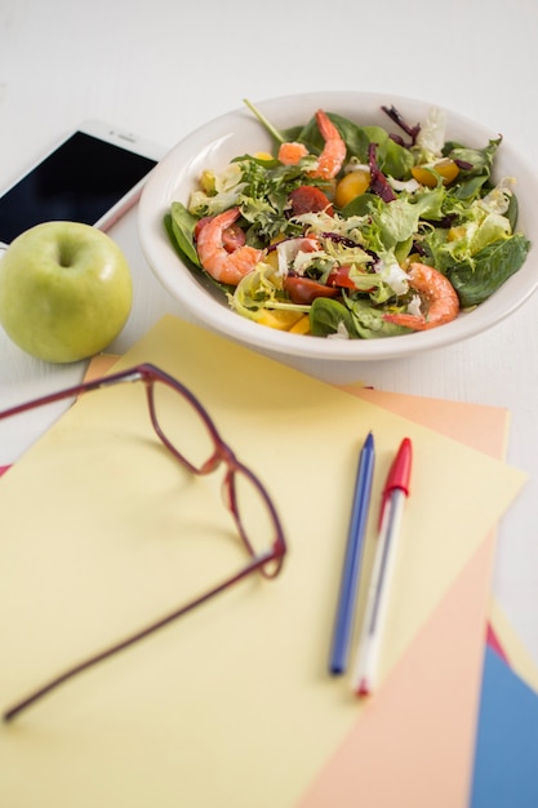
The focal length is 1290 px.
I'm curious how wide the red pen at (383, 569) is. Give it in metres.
0.009 metres.
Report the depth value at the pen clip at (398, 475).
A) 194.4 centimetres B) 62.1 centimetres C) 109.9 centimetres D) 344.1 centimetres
B
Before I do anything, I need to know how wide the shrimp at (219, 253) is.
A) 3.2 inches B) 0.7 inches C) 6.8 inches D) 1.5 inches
D
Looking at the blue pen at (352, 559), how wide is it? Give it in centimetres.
0.7 centimetres.
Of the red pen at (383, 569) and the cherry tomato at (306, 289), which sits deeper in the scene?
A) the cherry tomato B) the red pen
A
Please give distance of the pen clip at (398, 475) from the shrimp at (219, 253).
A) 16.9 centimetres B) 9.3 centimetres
A
